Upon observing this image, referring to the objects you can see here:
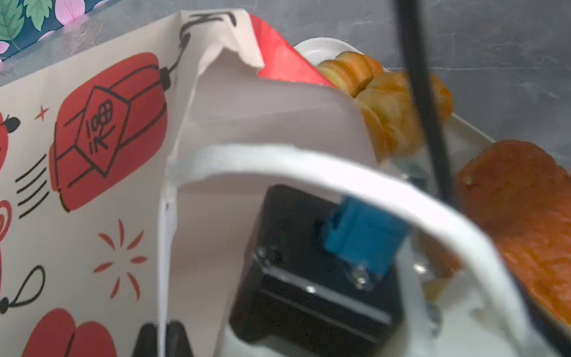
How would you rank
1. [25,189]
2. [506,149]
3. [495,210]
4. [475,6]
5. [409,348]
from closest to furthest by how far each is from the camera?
[409,348] → [25,189] → [495,210] → [506,149] → [475,6]

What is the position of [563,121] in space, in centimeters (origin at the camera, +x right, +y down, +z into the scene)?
(21.9, -4.9, 40.4)

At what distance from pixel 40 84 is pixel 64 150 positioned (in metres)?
0.05

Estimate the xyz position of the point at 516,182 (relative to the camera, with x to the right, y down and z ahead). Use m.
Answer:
(0.147, -0.001, 0.323)

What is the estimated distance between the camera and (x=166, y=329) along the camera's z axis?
3.50 inches

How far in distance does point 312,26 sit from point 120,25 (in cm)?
22.5

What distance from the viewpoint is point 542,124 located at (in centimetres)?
40.2

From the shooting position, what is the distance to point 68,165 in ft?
0.45

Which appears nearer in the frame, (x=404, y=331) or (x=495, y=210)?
(x=404, y=331)

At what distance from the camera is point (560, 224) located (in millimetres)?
296

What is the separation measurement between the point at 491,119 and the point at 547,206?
0.12 meters

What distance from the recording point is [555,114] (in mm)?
408

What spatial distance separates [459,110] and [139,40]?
1.074 ft

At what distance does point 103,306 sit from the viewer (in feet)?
0.37

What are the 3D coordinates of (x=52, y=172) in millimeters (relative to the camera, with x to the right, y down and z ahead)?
(-94, -1, 140)

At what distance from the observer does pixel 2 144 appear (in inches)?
6.36

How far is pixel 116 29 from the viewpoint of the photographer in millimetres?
419

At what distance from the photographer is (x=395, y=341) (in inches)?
3.63

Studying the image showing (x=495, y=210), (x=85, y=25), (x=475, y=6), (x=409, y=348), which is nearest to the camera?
(x=409, y=348)

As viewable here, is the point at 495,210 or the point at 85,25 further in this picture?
the point at 85,25

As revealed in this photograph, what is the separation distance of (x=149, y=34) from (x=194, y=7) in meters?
0.34

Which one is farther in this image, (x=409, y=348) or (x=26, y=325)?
(x=26, y=325)

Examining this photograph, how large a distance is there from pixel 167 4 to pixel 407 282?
1.458 ft
